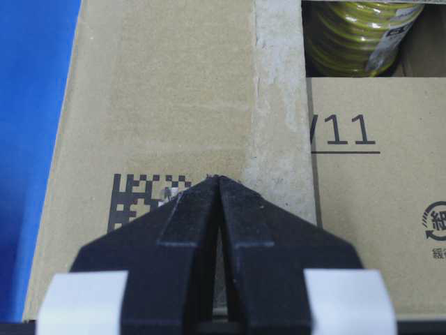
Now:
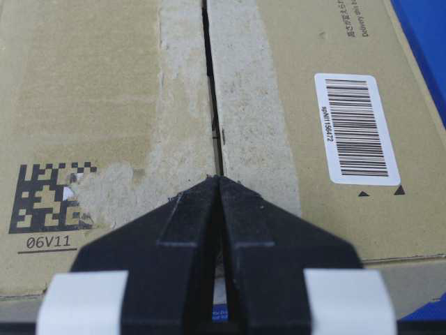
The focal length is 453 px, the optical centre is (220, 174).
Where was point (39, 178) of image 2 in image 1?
[133, 190]
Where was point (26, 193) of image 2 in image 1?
[121, 206]
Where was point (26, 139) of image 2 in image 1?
[119, 145]
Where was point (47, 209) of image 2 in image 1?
hidden
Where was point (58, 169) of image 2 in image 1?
[152, 182]
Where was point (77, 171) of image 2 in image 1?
[172, 185]
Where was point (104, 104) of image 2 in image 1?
[197, 110]
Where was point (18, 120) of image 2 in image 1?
[110, 123]
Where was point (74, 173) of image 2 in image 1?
[169, 187]
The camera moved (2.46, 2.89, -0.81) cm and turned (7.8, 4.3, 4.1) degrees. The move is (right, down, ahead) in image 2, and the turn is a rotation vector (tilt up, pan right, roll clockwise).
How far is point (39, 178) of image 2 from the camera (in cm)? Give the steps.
In image 1: (133, 190)
Lens distortion: small
Corrected for the turn = (133, 190) rotated by (-7.8, -4.3, -4.1) degrees = (99, 261)
Disparity in y = 261 - 178 = 83 px
Pixels from centre = 261 - 174 = 87 px
Depth = (focal length × move down - pixels from centre × move ahead) / disparity = (453 × 2.89 - 87 × (-0.81)) / 83 = (1309.17 - (-70.47)) / 83 = 1379.64 / 83 = 16.6 cm
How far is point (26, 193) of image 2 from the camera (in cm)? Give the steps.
In image 1: (121, 206)
Lens distortion: small
Corrected for the turn = (121, 206) rotated by (-7.8, -4.3, -4.1) degrees = (87, 279)
Disparity in y = 279 - 193 = 86 px
Pixels from centre = 279 - 174 = 105 px
Depth = (focal length × move down - pixels from centre × move ahead) / disparity = (453 × 2.89 - 105 × (-0.81)) / 86 = (1309.17 - (-85.05)) / 86 = 1394.22 / 86 = 16.2 cm
